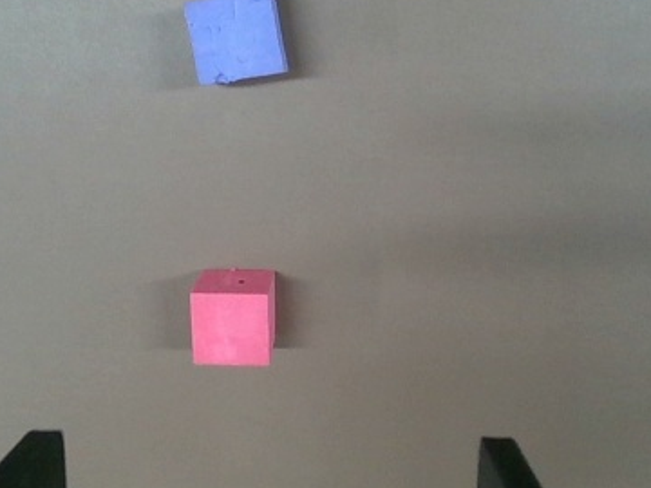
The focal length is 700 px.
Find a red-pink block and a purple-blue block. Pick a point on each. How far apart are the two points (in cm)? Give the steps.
Red-pink block: at (232, 302), depth ~ 53.5 cm
Purple-blue block: at (235, 37), depth ~ 49.1 cm
Gap across the image ~ 19.2 cm
Depth gap = 53.5 - 49.1 = 4.4 cm
Straight-line distance = sqrt(gap across the image**2 + depth gap**2) = sqrt(19.2**2 + 4.4**2) = 19.7 cm
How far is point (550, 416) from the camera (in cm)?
61.5
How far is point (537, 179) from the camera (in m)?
0.569
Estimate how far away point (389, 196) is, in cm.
57.4
